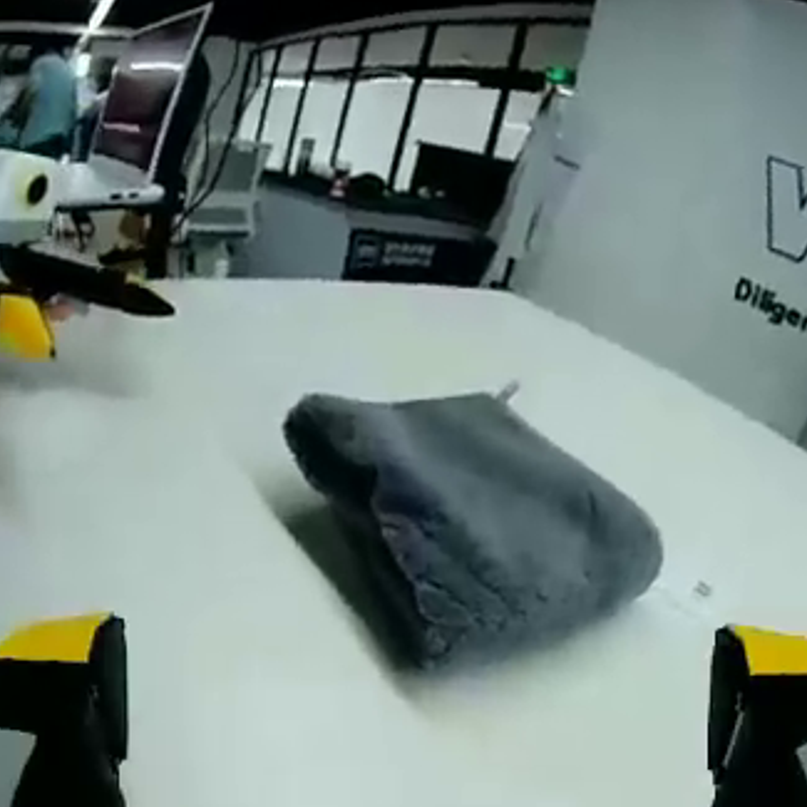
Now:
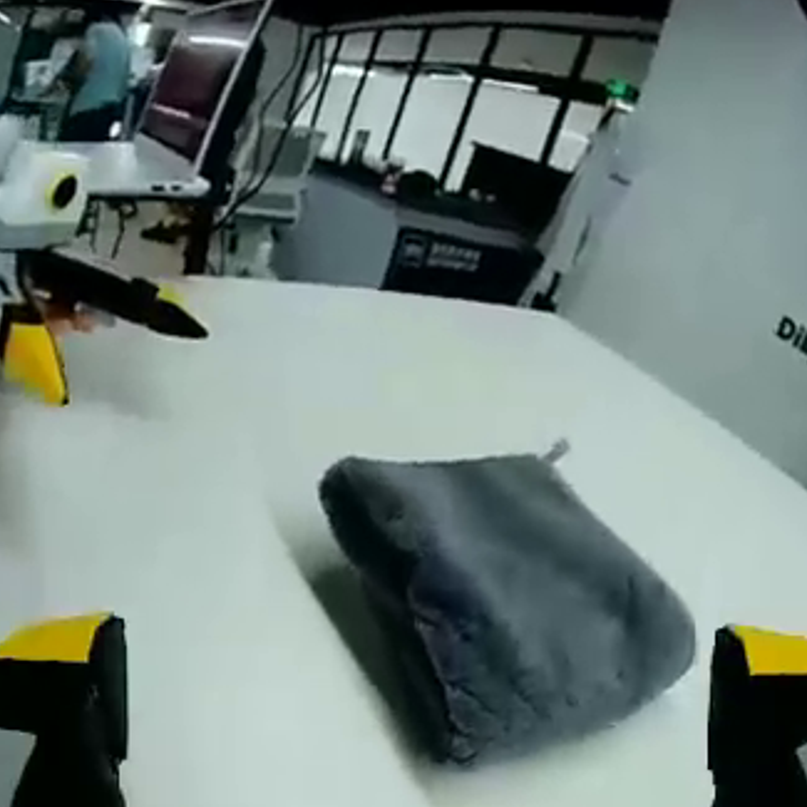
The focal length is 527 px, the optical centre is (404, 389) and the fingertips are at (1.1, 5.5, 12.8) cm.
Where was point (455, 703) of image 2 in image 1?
[423, 596]
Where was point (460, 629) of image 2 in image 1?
[422, 528]
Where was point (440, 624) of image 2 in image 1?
[403, 526]
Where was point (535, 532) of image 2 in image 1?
[493, 457]
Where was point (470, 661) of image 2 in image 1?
[433, 553]
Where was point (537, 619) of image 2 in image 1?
[501, 527]
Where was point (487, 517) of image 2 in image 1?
[447, 445]
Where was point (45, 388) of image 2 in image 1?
[36, 351]
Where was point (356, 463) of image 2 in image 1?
[316, 399]
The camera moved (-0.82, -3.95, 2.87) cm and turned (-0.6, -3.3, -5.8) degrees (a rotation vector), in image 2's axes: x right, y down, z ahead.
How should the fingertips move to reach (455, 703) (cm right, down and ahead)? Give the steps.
In image 1: (423, 596)
Lens distortion: too large to triangulate
Estimated depth ≈ 18.7 cm
Right of the camera ≈ 2.1 cm
Down from the camera ≈ 12.9 cm
From the fingertips = (right, down, depth) - fingertips = (2.1, 12.9, 18.7) - (1.1, 5.5, 12.8) = (1.0, 7.4, 5.9) cm
If I closed now, would that point be between the fingertips? no
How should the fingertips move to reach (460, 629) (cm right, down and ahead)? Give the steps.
In image 1: (422, 528)
Lens distortion: too large to triangulate
Estimated depth ≈ 20.7 cm
Right of the camera ≈ 2.4 cm
Down from the camera ≈ 10.2 cm
From the fingertips = (right, down, depth) - fingertips = (2.4, 10.2, 20.7) - (1.1, 5.5, 12.8) = (1.3, 4.7, 7.9) cm
If I closed now, would that point be between the fingertips? no
